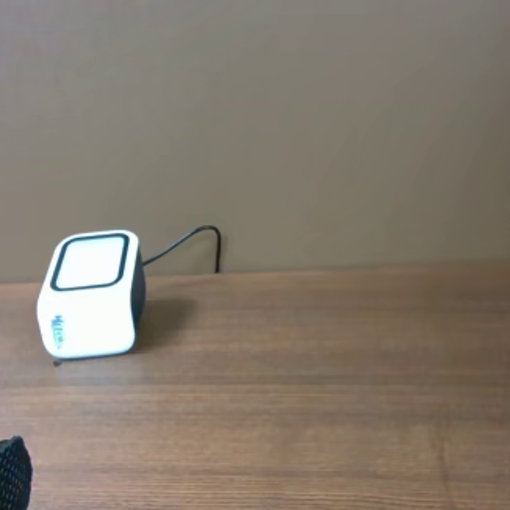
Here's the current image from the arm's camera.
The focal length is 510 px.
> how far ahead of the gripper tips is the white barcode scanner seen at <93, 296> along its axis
Still 35.1 centimetres.
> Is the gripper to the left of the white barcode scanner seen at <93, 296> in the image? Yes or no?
No.
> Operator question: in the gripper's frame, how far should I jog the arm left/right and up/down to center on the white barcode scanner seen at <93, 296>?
Shift 17.1 centimetres to the left and 13.9 centimetres down.
